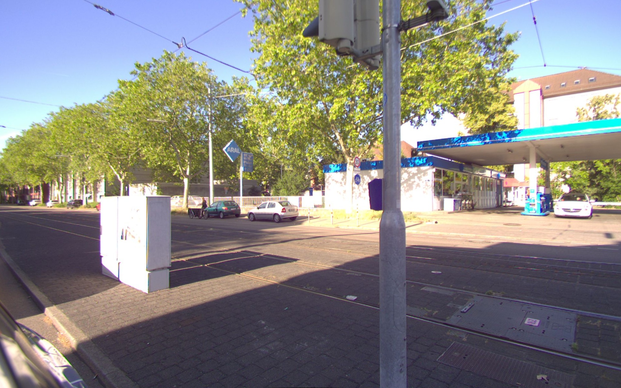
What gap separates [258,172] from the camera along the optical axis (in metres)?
62.3

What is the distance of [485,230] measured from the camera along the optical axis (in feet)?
46.8

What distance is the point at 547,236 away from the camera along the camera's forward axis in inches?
487

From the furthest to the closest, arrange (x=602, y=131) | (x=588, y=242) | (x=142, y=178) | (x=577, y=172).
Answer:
(x=142, y=178) > (x=577, y=172) > (x=602, y=131) > (x=588, y=242)

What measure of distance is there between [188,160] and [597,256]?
3554 centimetres

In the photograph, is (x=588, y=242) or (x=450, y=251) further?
(x=588, y=242)

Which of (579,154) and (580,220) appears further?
(579,154)

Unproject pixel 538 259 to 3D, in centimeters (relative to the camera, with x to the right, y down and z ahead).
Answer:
(501, 139, 696)

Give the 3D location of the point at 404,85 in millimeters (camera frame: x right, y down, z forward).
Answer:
(586, -619, 1915)

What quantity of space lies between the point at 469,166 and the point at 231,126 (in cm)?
2282

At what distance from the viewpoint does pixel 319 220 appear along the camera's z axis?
21671 millimetres

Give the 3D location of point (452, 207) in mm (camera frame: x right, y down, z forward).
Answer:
(10640, 995, 23381)

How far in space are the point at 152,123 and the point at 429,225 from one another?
83.8ft

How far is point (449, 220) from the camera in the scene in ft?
60.8

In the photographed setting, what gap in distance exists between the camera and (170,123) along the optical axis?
31.0m

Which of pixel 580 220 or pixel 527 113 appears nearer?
pixel 580 220

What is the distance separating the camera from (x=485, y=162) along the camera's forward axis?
31.0 metres

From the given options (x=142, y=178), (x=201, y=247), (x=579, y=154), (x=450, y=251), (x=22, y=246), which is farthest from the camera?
(x=142, y=178)

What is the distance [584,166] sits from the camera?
42.8 m

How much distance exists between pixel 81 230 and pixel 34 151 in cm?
6140

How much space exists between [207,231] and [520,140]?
60.5ft

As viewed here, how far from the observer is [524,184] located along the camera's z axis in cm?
4683

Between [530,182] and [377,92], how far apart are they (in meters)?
55.4
